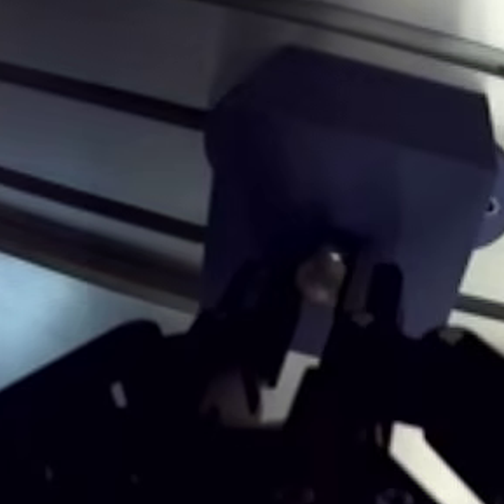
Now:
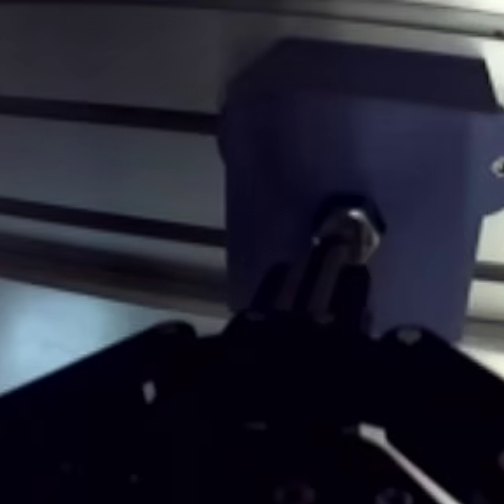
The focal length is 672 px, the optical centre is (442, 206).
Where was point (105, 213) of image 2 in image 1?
[80, 191]
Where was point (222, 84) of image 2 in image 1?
[213, 81]
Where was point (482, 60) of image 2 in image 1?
[484, 96]
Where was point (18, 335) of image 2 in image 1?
out of view
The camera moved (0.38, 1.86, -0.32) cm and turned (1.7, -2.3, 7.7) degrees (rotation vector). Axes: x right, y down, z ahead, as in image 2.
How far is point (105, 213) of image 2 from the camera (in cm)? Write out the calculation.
Same point in image 1: (80, 191)
Lens distortion: too large to triangulate
Estimated depth ≈ 27.2 cm
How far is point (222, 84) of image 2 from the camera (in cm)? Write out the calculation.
Same point in image 1: (213, 81)
Lens distortion: too large to triangulate
Estimated depth ≈ 24.3 cm
